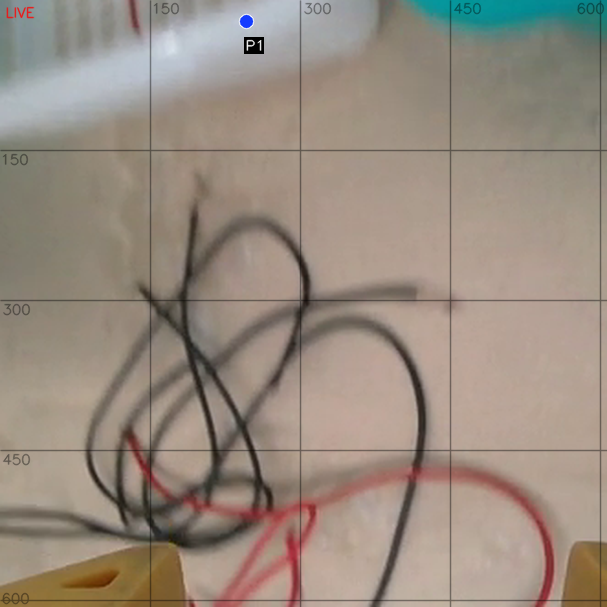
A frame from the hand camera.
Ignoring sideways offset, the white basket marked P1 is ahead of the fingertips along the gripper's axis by 0.157 m.
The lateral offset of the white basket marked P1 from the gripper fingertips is 0.039 m left.
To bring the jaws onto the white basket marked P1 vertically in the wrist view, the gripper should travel 0.055 m up.
